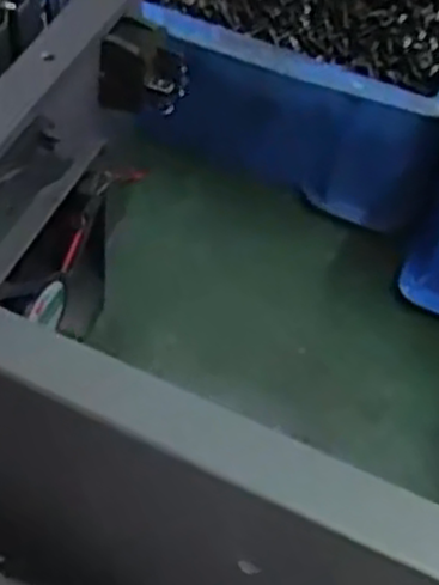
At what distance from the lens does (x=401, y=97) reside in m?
0.388

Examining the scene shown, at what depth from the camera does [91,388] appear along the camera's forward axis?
0.197m

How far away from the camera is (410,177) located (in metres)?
0.416

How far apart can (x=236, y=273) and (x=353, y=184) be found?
6.8 centimetres

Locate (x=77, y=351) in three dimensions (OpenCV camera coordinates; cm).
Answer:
(-3.1, 1.3, 20.3)

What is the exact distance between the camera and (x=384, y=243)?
44.0 centimetres

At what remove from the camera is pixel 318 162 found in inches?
16.91

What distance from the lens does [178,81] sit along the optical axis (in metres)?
0.340

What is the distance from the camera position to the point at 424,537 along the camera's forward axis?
18.7cm

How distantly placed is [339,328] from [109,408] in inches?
9.65

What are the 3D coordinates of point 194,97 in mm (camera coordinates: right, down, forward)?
(-12, -92, 428)

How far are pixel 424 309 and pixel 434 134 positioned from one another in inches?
3.07

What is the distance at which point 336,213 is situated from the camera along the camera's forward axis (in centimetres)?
44.2

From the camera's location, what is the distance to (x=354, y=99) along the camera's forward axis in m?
0.394

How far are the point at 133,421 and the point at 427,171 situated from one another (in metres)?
0.255

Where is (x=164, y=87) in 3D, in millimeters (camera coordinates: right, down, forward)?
(-20, -76, 337)
